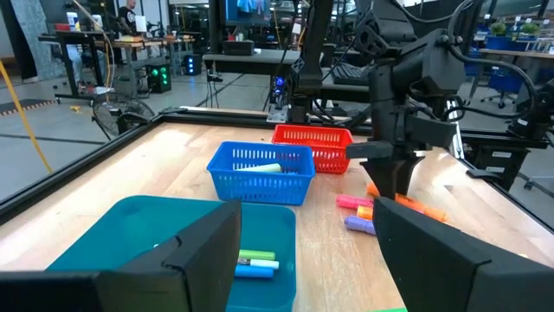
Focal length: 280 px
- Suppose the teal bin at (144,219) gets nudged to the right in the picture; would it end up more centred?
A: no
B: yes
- B: yes
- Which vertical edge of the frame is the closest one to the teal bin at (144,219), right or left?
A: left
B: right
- A: left
